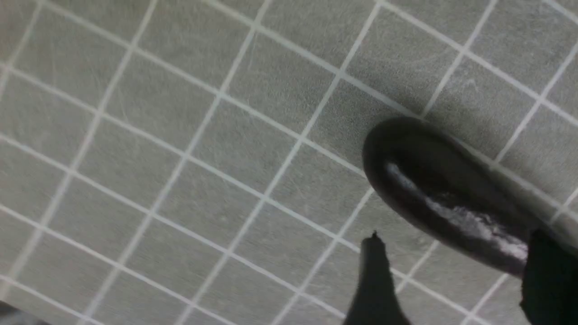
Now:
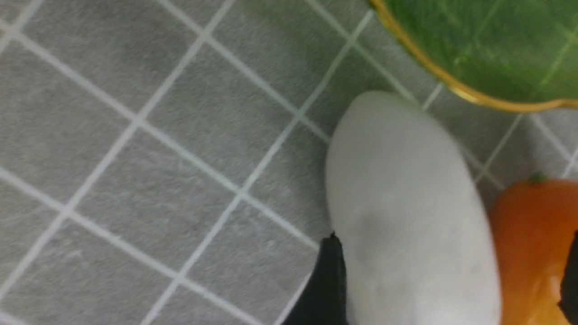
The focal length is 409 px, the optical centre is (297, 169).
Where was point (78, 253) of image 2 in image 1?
[469, 81]
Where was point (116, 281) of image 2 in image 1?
[492, 103]
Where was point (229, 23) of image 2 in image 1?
out of view
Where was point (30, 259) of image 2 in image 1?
[439, 86]
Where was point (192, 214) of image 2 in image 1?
[548, 51]
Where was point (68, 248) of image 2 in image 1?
[463, 78]
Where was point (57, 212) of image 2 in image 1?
[457, 52]
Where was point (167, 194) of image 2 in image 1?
[531, 35]
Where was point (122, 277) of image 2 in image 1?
[496, 100]
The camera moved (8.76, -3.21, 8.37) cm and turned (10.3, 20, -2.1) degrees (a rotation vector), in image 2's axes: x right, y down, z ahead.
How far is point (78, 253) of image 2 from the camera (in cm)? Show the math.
Same point in image 1: (469, 81)
Lens distortion: small
Without the rotation = (469, 81) rotated by (-10.3, -20, 2.1) degrees = (316, 164)
Shift in x = 316 − 78 = 238 px
Pixels from centre = 316 − 297 = 19 px
Depth = (focal length × move right − pixels from centre × move ahead) / shift = (409 × 8.76 − 19 × 8.37) / 238 = (3582.84 − 159.03) / 238 = 3423.81 / 238 = 14.4 cm
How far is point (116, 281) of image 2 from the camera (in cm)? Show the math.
Same point in image 1: (492, 103)
Lens distortion: small
Without the rotation = (492, 103) rotated by (-10.3, -20, 2.1) degrees = (336, 184)
Shift in x = 336 − 116 = 220 px
Pixels from centre = 336 − 297 = 39 px
Depth = (focal length × move right − pixels from centre × move ahead) / shift = (409 × 8.76 − 39 × 8.37) / 220 = (3582.84 − 326.43) / 220 = 3256.41 / 220 = 14.8 cm
